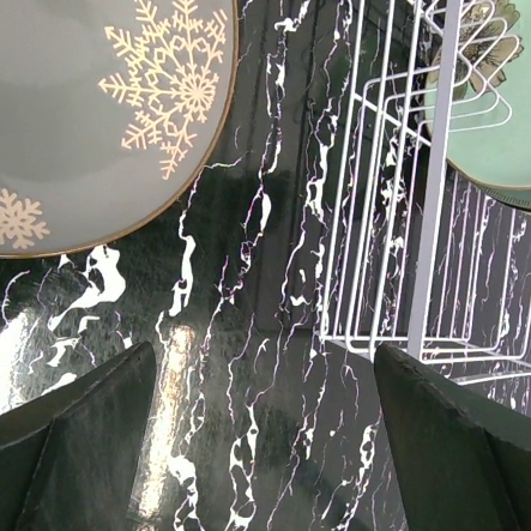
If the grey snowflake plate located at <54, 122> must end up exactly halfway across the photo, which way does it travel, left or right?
Right
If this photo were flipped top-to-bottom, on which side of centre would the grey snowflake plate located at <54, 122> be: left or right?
Left
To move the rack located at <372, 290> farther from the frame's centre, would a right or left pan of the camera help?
Left
